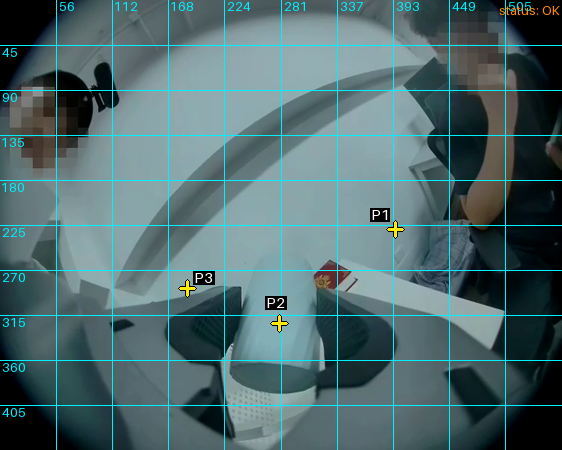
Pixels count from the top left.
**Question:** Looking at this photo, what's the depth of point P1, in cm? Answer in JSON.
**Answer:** {"value_cm": 73}

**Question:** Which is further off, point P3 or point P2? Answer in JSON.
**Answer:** {"value": "point P3"}

